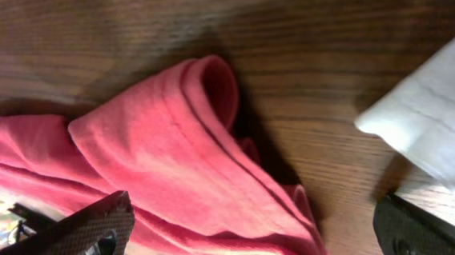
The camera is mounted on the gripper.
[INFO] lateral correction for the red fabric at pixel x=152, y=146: left: 1.6 in
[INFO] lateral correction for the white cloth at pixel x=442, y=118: right: 2.0 in
